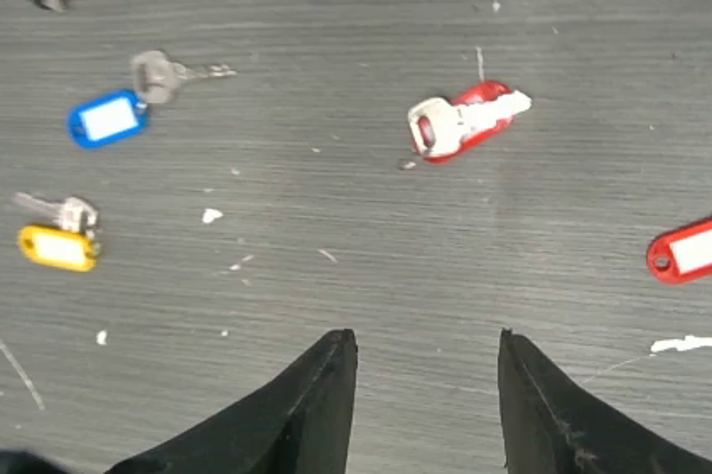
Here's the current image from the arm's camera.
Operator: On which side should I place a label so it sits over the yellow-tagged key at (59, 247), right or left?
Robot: left
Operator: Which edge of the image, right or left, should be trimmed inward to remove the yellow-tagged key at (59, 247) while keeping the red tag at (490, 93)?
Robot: left
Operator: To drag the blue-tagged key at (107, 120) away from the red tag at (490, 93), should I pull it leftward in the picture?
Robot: yes
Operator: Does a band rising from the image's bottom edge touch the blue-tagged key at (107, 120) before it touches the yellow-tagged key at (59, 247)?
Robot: no
